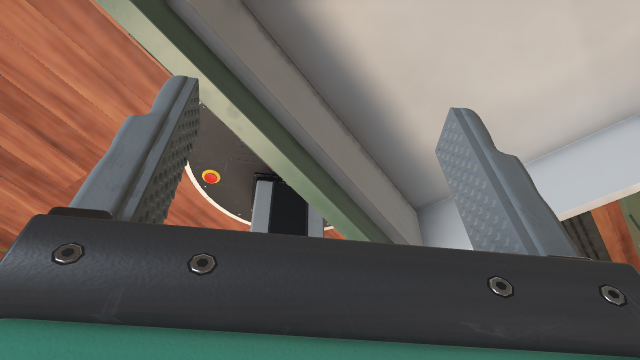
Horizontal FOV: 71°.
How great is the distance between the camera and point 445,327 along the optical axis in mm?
68

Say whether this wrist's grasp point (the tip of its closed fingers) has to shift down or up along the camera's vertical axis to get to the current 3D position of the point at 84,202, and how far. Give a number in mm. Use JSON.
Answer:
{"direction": "down", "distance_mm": 28}

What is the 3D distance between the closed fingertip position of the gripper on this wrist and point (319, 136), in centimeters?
21.9

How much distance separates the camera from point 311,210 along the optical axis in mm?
1112

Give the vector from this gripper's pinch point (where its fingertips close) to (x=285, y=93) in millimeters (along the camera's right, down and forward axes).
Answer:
(-29, -47, 197)

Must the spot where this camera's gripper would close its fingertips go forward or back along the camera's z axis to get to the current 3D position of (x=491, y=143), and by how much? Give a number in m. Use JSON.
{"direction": "back", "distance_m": 0.019}

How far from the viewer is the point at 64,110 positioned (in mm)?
1352

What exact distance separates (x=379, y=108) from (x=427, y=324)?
1.263 feet

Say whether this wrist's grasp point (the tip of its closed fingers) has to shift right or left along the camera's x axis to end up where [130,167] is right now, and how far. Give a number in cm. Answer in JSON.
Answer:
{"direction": "left", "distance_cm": 4.7}

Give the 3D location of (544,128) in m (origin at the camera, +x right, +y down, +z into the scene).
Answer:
(0.230, -0.053, 0.457)

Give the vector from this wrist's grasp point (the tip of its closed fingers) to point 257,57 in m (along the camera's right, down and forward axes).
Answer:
(-0.050, -0.072, 0.181)

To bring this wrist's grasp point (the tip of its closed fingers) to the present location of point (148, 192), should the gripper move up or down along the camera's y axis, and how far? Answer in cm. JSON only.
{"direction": "down", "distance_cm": 2.6}

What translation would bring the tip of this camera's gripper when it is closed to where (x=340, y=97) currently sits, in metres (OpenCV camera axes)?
(0.018, -0.057, 0.267)

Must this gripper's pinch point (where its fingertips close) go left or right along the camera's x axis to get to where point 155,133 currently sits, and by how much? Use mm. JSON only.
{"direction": "left", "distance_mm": 46}

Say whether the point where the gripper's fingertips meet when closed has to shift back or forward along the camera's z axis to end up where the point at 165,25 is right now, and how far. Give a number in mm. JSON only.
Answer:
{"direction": "forward", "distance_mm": 114}

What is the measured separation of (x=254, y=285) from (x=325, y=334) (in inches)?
0.52

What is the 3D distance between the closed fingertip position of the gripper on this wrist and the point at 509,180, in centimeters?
6.8

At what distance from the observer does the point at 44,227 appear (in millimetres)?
74

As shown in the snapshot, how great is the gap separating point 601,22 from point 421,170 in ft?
0.695

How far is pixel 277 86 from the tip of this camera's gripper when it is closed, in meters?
0.199
